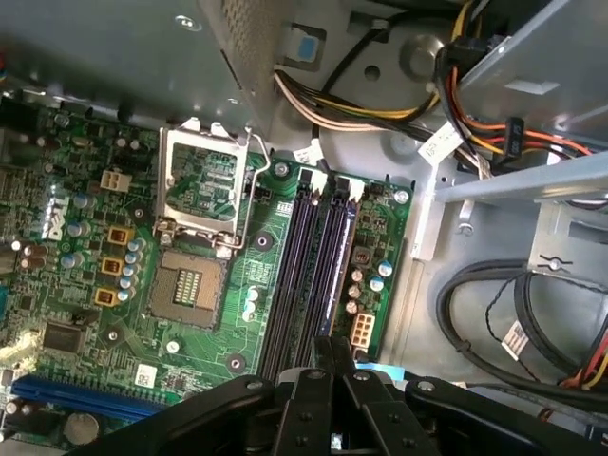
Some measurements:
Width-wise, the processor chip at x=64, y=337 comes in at 15 mm.
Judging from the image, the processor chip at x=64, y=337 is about 23 mm long.
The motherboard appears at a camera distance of 220 mm.
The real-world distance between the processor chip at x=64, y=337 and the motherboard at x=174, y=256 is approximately 83 mm.
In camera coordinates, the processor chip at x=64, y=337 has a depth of 221 mm.
